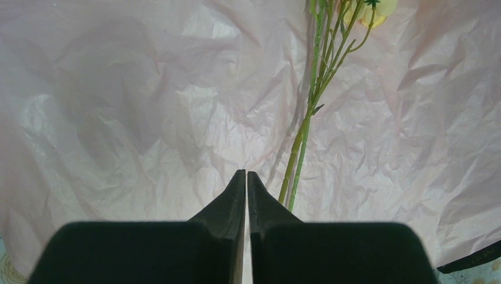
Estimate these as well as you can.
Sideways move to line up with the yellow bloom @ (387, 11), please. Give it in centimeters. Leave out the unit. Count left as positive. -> -14.8
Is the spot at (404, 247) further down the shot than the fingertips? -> yes
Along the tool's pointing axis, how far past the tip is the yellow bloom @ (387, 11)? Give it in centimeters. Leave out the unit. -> 20.3
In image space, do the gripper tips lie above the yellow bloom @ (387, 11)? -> no
